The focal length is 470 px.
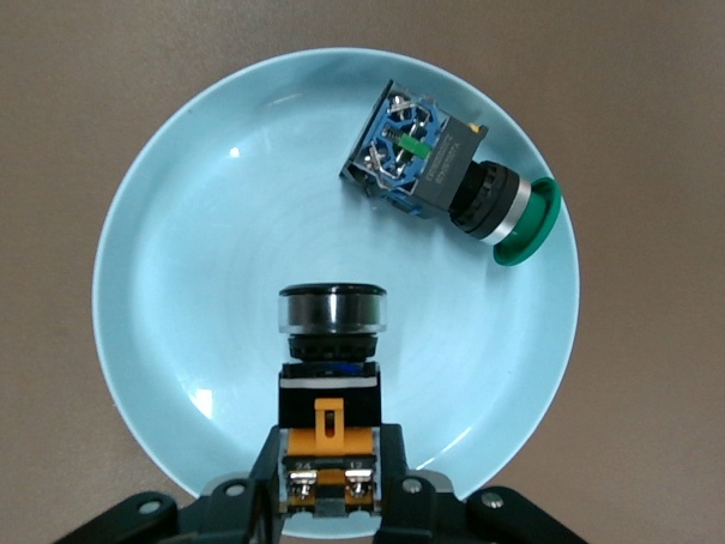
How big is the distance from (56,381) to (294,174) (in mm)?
118

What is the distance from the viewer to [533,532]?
97 millimetres

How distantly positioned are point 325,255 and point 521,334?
0.093m

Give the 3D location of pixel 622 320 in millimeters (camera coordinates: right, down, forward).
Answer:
(124, 23, 220)

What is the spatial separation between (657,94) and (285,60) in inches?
6.82

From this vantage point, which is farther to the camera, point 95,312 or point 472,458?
point 472,458

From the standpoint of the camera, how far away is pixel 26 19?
0.532ft

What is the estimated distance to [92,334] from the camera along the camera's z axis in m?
0.174

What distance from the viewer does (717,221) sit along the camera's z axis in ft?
0.743

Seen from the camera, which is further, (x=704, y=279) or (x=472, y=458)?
(x=704, y=279)

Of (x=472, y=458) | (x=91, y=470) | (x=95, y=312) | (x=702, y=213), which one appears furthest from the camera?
(x=702, y=213)

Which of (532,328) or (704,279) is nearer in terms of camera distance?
(532,328)

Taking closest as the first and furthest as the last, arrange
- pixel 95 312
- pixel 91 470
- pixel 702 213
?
1. pixel 95 312
2. pixel 91 470
3. pixel 702 213

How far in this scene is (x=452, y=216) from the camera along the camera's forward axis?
180mm

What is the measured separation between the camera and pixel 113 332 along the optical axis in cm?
16.0

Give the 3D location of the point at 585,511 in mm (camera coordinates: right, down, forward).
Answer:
(109, 117, 223)

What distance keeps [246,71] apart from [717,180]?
22.5 cm

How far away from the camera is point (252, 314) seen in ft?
0.599

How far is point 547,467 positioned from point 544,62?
0.607 ft

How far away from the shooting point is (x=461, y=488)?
0.631ft

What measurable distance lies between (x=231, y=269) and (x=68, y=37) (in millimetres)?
99

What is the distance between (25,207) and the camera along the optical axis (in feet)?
0.544

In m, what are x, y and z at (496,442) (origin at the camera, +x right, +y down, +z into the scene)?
(0.058, 0.073, 0.197)
